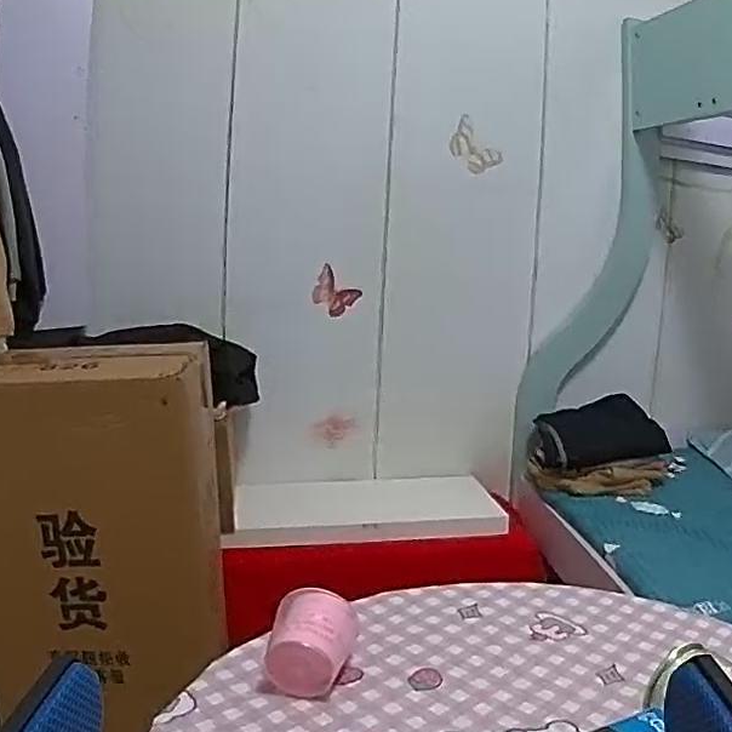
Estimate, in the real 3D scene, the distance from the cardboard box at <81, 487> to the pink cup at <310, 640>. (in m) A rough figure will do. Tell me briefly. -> Straight line: 0.73 m.
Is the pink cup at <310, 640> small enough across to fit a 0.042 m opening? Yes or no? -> No.
